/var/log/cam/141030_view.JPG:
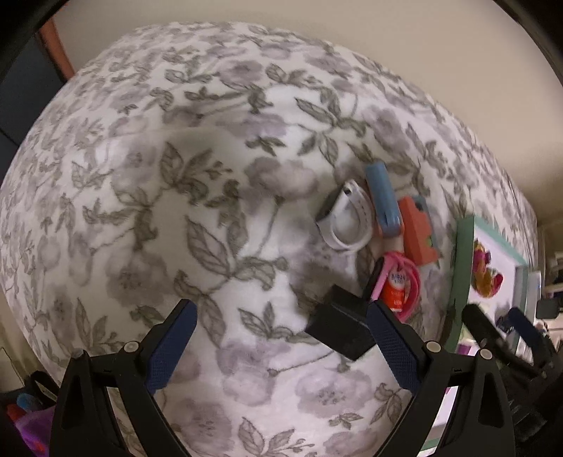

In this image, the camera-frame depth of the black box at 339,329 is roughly 14.1 centimeters.
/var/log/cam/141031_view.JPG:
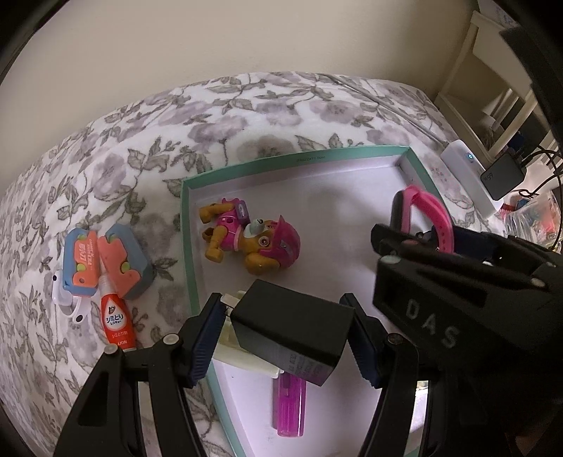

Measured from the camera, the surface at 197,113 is 23.9 centimeters away.
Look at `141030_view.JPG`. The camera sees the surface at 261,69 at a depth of 22.8 centimeters.
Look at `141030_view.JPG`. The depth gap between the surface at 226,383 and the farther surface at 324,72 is 8.6 centimeters.
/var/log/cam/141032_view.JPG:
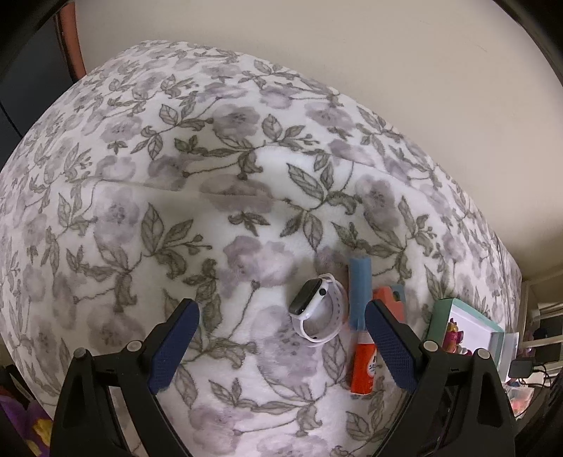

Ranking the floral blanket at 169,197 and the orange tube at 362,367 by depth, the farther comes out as the floral blanket.
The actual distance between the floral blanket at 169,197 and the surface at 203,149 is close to 7.2 centimeters.
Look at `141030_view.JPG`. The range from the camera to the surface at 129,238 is 16.7 centimeters.
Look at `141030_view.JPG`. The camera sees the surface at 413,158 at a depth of 21.8 centimeters.
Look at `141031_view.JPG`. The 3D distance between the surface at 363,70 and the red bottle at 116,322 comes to 52.5 centimeters.
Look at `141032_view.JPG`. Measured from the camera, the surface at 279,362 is 17.2 centimeters away.
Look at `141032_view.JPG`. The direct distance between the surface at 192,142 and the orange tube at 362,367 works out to 30.2 centimeters.
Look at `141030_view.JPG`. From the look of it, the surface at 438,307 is 18.4 centimeters from the camera.
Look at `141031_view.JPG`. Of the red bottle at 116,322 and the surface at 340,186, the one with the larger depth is the surface at 340,186.
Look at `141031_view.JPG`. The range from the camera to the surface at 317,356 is 7.7 centimeters.
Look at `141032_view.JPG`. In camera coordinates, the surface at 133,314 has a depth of 15.7 centimeters.
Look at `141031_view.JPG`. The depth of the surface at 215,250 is 14.0 centimeters.
